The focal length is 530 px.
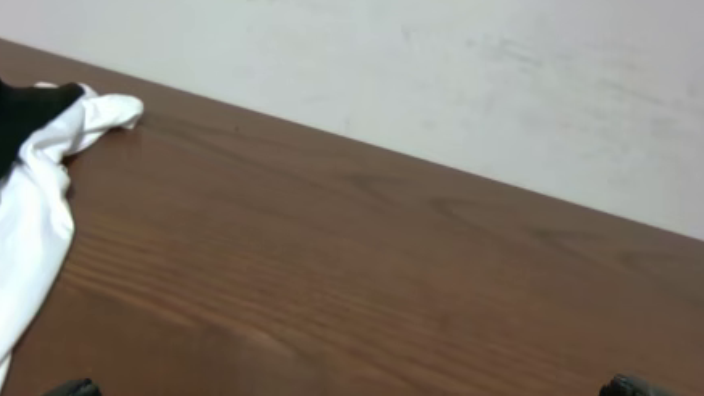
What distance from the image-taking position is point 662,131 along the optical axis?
1.903 ft

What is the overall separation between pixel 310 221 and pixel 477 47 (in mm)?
274

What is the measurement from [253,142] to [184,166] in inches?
3.80

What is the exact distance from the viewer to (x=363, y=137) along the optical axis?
63.2cm

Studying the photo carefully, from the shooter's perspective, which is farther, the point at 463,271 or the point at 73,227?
the point at 463,271

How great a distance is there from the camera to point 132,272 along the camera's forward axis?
34.5 centimetres

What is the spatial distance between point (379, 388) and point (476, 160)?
1.234 ft

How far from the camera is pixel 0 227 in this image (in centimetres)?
33.4

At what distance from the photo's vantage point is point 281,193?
18.94 inches

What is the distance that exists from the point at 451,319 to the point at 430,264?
0.218 feet

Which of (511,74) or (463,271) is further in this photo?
(511,74)

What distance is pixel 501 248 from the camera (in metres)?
0.493

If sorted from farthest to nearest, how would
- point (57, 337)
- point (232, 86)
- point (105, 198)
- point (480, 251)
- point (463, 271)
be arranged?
1. point (232, 86)
2. point (480, 251)
3. point (463, 271)
4. point (105, 198)
5. point (57, 337)

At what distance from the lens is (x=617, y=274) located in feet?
1.657

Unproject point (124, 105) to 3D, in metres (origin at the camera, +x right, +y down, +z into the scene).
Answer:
(-0.221, -0.090, 0.512)

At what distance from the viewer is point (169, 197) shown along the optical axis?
43.1cm

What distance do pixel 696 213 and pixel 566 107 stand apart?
8.44 inches

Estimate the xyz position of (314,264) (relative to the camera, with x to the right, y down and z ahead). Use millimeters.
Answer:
(-29, 52, 402)

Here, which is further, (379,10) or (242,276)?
(379,10)

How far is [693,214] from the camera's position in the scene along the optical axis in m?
0.621

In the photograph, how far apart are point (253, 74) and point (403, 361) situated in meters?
0.401

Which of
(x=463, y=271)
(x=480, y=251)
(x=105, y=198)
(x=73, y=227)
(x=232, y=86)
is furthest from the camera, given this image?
(x=232, y=86)

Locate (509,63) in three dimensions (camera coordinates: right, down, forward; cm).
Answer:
(17.0, -14.5, 56.9)
